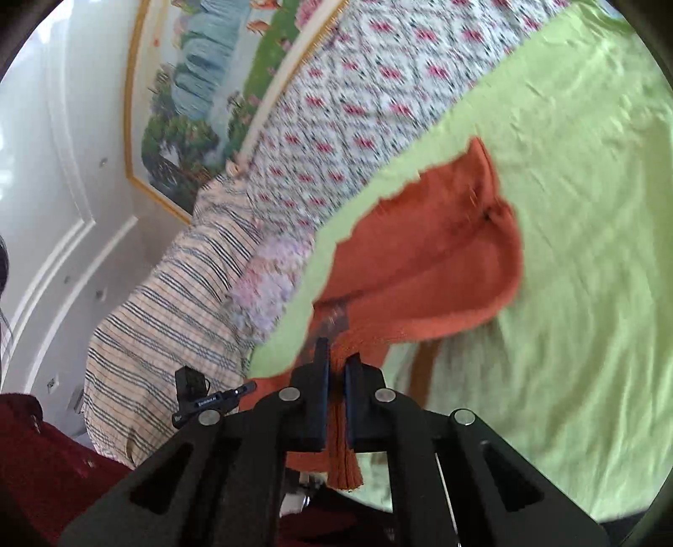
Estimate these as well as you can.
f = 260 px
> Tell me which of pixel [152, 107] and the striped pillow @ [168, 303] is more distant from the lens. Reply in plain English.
In terms of distance to the camera, between pixel [152, 107] and the striped pillow @ [168, 303] the larger belongs to pixel [152, 107].
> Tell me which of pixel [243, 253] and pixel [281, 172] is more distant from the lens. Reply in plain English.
In terms of distance to the camera, between pixel [243, 253] and pixel [281, 172] the larger belongs to pixel [243, 253].
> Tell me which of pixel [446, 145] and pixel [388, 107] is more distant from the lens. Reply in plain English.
In terms of distance to the camera, between pixel [446, 145] and pixel [388, 107] the larger belongs to pixel [388, 107].
